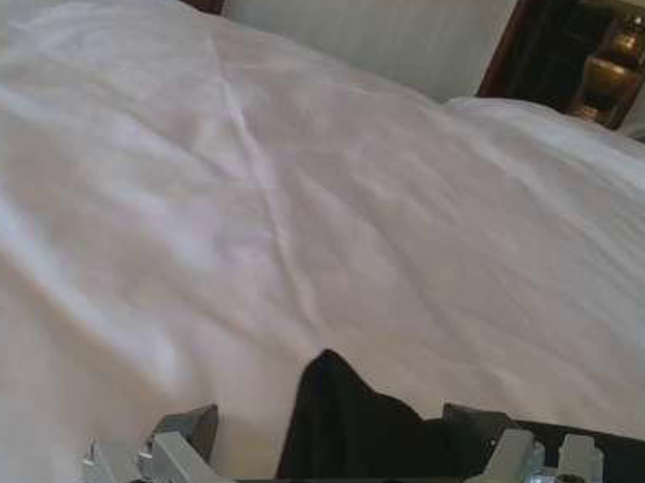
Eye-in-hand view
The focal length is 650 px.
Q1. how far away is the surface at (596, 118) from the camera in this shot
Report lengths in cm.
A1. about 250.8 cm

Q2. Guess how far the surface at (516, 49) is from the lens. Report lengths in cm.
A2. about 359.3 cm

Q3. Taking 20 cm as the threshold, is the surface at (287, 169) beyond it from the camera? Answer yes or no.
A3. yes

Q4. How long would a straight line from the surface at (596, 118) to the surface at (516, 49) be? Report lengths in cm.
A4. about 122.7 cm

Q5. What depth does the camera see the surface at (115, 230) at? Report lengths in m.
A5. about 0.309 m

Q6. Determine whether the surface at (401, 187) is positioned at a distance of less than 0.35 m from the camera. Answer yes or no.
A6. no

